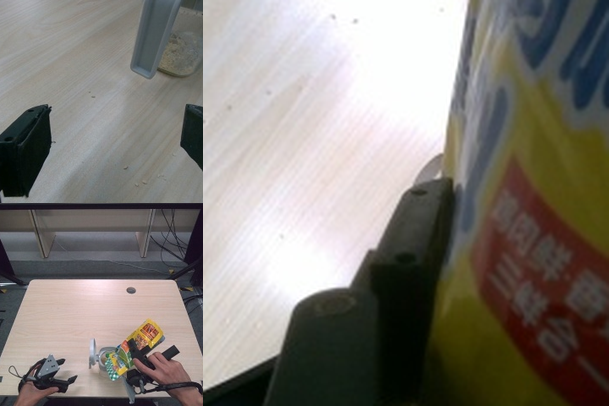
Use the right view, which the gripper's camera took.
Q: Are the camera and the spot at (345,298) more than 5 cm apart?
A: Yes.
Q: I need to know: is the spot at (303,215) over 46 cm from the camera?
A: No.
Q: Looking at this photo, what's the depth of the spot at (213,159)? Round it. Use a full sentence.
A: From where the picture was taken, the spot at (213,159) is about 24 cm away.
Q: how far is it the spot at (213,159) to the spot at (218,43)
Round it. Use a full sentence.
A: The direct distance between the spot at (213,159) and the spot at (218,43) works out to 6 cm.
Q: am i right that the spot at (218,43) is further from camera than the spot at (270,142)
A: No.
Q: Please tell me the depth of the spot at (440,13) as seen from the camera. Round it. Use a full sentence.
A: The spot at (440,13) appears at a camera distance of 28 cm.
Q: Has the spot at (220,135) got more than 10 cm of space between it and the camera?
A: Yes.
